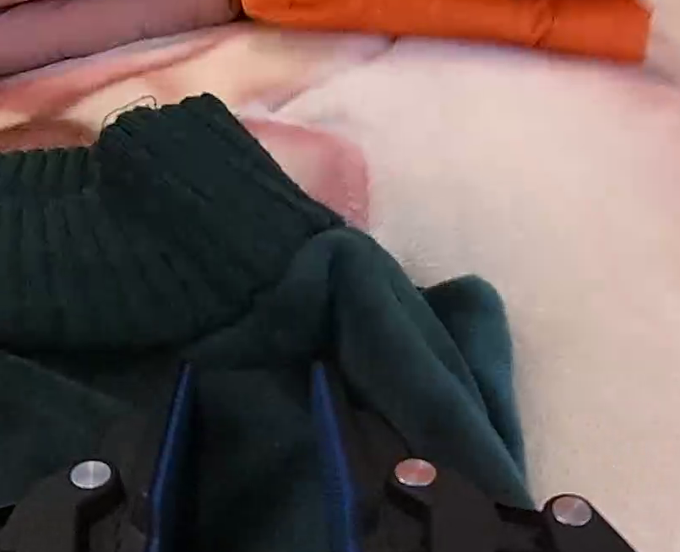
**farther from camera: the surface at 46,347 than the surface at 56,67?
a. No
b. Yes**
a.

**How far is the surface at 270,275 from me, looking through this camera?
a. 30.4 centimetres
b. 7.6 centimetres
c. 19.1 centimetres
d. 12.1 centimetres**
d.

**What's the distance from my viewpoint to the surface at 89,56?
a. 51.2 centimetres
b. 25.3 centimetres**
b.

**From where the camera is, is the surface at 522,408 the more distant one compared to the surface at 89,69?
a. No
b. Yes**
a.

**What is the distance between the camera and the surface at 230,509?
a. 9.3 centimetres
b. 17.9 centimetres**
a.

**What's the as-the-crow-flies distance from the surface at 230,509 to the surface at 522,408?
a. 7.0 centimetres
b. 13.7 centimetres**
a.

